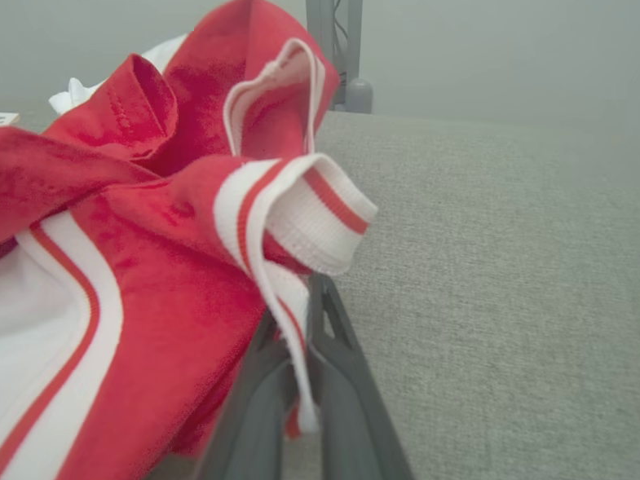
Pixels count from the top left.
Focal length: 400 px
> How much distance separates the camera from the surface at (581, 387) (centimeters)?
14.6
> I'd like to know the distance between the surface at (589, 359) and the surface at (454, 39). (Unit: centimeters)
46.8
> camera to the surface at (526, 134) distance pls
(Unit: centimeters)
27.8
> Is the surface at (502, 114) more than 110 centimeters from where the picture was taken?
no
